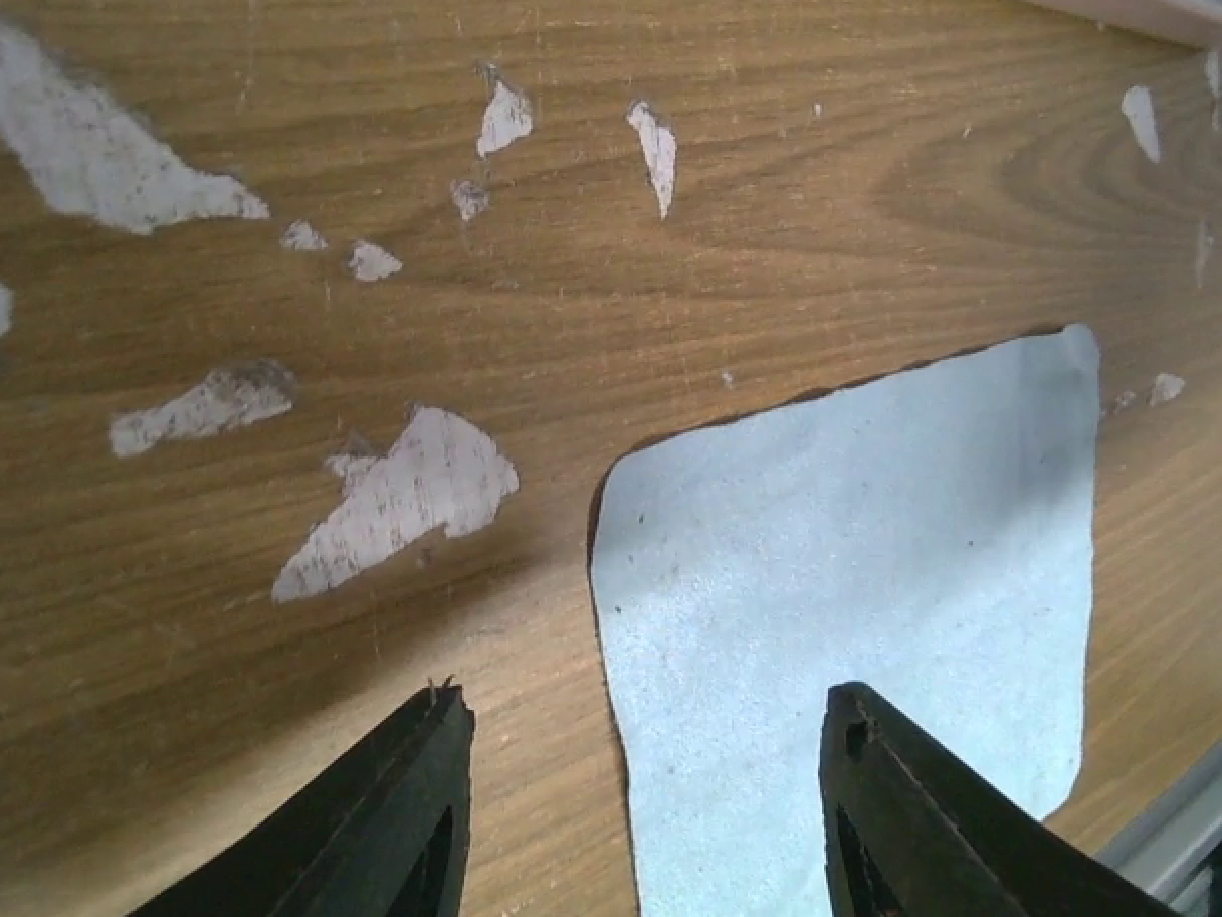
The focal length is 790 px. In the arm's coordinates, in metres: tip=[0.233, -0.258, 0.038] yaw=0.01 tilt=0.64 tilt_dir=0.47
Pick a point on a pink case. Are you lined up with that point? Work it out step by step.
Pink case: pixel (1128, 1)
Spot straight below the gripper: (541, 653)
Error right in the picture ≈ 0.123 m
Error up in the picture ≈ 0.110 m
Picture right, in the arm's axes = (cos(yaw), sin(yaw)) = (cos(0.01), sin(0.01)) = (1.000, 0.010)
Picture up, in the arm's axes = (-sin(yaw), cos(yaw)) = (-0.010, 1.000)
Move = error right · picture right + error up · picture up = 0.123 · (1.000, 0.010) + 0.110 · (-0.010, 1.000) = (0.122, 0.111) m
Target = tip + move = (0.233, -0.258) + (0.122, 0.111) = (0.355, -0.147) m
Length of the move = √(0.122² + 0.111²) = 0.165 m
Lined up (within 0.02 m)? 0.165 ≥ 0.02, so no
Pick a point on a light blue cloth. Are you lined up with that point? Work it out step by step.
Light blue cloth: pixel (887, 533)
Spot straight below the gripper: (541, 653)
Error right in the picture ≈ 0.076 m
Error up in the picture ≈ 0.006 m
Picture right, in the arm's axes = (cos(yaw), sin(yaw)) = (cos(0.01), sin(0.01)) = (1.000, 0.010)
Picture up, in the arm's axes = (-sin(yaw), cos(yaw)) = (-0.010, 1.000)
Move = error right · picture right + error up · picture up = 0.076 · (1.000, 0.010) + 0.006 · (-0.010, 1.000) = (0.076, 0.007) m
Target = tip + move = (0.233, -0.258) + (0.076, 0.007) = (0.309, -0.251) m
Length of the move = √(0.076² + 0.007²) = 0.076 m
Lined up (within 0.02 m)? 0.076 ≥ 0.02, so no
